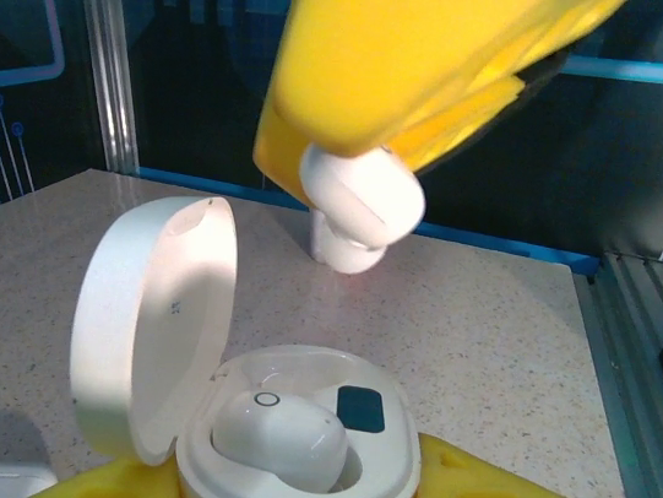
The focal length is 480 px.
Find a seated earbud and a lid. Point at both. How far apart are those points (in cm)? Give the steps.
Seated earbud: at (287, 436), depth ≈ 6.6 cm
Lid: at (157, 297), depth ≈ 8.4 cm
Difference in the image plane ≈ 3.0 cm
Depth difference = 8.4 - 6.6 = 1.8 cm
Straight-line distance = √(difference in the image plane² + depth difference²) = √(3.0² + 1.8²) = 3.5 cm
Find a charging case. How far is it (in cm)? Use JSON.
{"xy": [151, 385], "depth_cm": 8.1}
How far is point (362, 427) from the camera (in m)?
0.078
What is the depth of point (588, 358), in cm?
41.2
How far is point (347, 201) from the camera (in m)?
0.069
